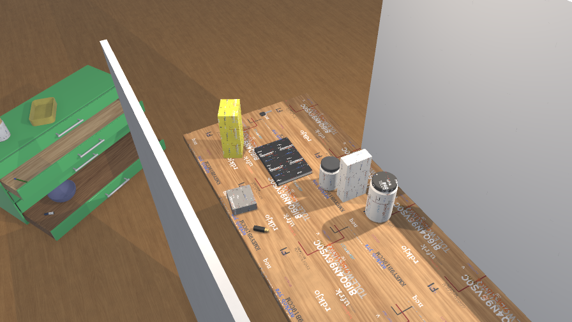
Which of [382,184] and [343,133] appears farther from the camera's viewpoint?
[343,133]

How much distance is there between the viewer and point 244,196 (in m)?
1.38

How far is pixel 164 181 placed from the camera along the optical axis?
3.147 ft

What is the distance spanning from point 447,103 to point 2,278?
89.95 inches

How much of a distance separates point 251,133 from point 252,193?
318 mm

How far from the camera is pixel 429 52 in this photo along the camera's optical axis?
1587 millimetres

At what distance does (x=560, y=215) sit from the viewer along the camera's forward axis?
133.2 centimetres

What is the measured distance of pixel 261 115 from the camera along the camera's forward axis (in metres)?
1.70

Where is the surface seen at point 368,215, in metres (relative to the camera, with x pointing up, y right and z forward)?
(-0.164, 0.249, 1.332)

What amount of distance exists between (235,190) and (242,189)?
2.2cm

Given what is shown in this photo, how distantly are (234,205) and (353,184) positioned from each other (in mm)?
370

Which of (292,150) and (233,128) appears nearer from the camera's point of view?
(233,128)

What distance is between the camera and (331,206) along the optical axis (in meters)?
1.38

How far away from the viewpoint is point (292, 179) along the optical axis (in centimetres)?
145.7

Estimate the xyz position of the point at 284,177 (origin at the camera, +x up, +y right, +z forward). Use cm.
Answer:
(-5.3, -0.5, 145.2)

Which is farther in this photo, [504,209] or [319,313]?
[504,209]

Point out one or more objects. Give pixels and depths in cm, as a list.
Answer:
- box [231, 128]: 144.4 cm
- jar [329, 173]: 136.9 cm

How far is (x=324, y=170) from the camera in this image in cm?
137.4
